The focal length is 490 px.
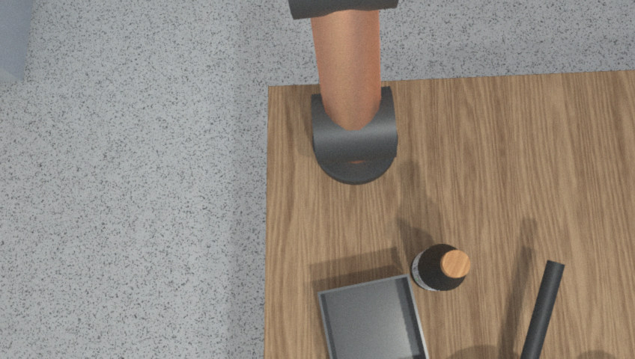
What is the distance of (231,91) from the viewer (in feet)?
5.632

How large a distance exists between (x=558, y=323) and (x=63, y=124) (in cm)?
168.8

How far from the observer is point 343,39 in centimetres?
55.1

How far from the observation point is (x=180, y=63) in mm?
1760

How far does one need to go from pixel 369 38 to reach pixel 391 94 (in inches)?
5.08

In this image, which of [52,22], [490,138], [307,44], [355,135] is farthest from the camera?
[52,22]

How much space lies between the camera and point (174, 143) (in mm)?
1695

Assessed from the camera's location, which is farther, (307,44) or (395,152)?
(307,44)

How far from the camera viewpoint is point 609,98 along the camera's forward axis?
79.1 centimetres

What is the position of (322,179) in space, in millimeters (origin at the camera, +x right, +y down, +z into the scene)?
(8, 1, 807)

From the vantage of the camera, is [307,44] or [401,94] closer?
[401,94]

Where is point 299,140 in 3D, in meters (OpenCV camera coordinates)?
(-0.031, -0.067, 0.825)

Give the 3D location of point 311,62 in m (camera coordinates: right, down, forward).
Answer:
(-0.022, -0.413, 1.712)

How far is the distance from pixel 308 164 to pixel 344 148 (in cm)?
14.6

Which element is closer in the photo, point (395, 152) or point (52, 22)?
point (395, 152)

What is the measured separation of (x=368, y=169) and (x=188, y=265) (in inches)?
39.99

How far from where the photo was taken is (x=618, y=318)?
0.719 meters

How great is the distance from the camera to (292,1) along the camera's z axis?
50.0 centimetres

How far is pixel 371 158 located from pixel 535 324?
0.308m

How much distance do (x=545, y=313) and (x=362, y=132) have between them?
0.333 meters

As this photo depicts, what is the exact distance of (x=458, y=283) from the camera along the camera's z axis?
610 mm

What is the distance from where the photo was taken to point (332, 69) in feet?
1.941

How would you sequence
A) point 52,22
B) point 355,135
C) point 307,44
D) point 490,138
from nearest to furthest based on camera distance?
point 355,135 → point 490,138 → point 307,44 → point 52,22
